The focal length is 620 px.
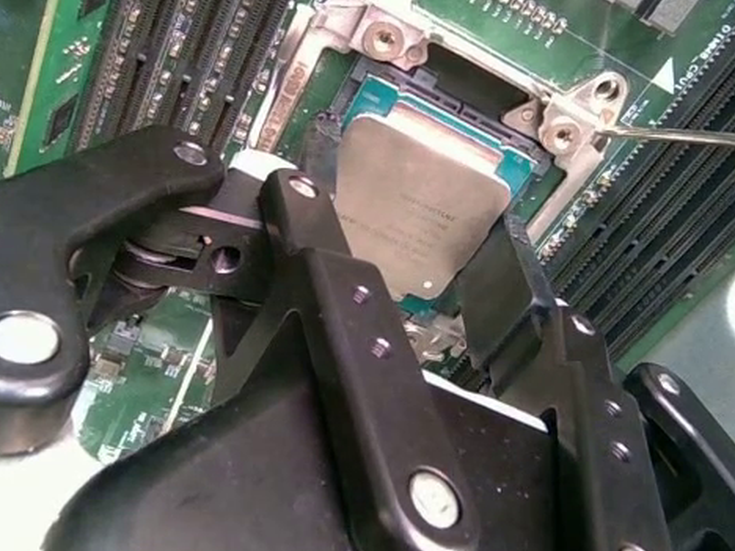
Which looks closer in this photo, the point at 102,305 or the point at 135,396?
the point at 102,305

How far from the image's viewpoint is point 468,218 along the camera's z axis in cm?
15.1

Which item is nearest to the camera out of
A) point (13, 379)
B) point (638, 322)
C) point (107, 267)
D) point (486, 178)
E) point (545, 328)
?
point (13, 379)

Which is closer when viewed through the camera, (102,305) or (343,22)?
(102,305)

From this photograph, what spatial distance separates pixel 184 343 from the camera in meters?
0.186

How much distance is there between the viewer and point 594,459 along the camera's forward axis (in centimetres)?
8.4

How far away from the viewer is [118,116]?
0.139 meters

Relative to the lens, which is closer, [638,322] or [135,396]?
[638,322]

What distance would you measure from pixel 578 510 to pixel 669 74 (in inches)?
4.09

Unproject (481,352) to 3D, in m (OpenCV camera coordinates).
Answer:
(0.024, 0.016, 0.135)

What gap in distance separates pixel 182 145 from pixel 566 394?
7.5 centimetres

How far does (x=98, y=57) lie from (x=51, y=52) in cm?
2.6

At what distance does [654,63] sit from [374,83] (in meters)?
0.063

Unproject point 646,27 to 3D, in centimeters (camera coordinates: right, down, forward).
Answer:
(6.0, -5.4, 13.0)

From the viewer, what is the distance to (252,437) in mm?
65

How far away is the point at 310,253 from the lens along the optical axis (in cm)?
8.9

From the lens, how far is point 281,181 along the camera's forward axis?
108 mm

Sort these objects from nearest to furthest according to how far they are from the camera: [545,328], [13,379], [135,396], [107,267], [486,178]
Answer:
1. [13,379]
2. [107,267]
3. [545,328]
4. [486,178]
5. [135,396]

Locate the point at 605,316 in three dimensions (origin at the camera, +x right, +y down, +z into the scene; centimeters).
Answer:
(6.6, 1.1, 17.4)

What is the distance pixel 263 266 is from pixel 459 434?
0.147 feet

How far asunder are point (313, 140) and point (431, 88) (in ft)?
0.095

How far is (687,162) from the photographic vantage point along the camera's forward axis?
148 mm

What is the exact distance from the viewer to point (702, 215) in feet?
0.511
